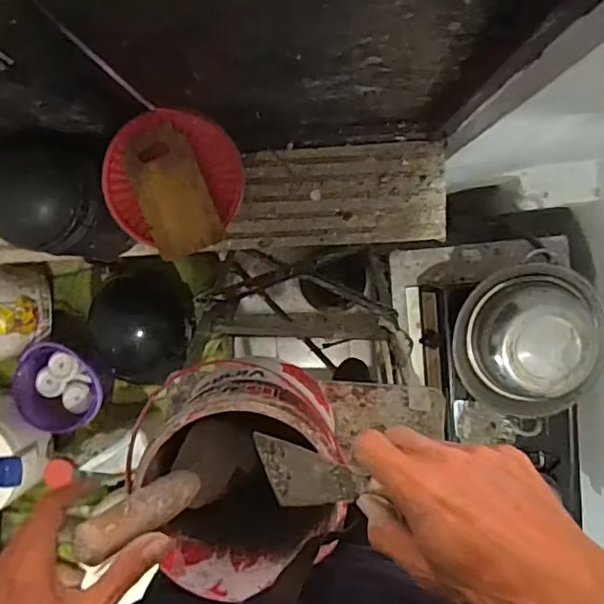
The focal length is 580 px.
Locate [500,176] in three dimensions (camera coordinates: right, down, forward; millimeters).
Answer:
(535, -341, 1538)

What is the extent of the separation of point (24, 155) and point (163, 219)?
278mm

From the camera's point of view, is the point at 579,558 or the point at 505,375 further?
the point at 505,375

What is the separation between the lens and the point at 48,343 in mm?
1519

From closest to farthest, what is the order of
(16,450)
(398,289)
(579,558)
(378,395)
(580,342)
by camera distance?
1. (579,558)
2. (378,395)
3. (580,342)
4. (16,450)
5. (398,289)

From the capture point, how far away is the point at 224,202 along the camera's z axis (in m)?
1.099

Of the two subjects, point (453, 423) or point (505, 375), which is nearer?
point (505, 375)

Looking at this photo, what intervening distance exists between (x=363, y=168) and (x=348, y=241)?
17.7 cm

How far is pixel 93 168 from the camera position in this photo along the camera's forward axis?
114.3cm

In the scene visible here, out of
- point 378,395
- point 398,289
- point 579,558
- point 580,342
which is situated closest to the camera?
point 579,558

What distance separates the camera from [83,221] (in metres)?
1.195

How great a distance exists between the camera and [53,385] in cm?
158.9

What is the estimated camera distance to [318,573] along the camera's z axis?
1.532 feet

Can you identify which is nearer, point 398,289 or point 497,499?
point 497,499

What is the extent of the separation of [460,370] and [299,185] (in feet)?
1.971

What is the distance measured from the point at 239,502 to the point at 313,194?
883 mm

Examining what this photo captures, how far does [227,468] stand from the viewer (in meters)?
0.637

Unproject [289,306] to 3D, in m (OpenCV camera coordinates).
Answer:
(-0.050, 0.016, 2.425)

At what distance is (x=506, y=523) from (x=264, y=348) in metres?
2.209

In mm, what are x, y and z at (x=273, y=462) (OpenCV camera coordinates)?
(-22, 123, 451)

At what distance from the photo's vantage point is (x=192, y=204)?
109.4cm

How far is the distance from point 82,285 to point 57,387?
0.289m

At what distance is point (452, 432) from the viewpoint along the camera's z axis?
60.79 inches
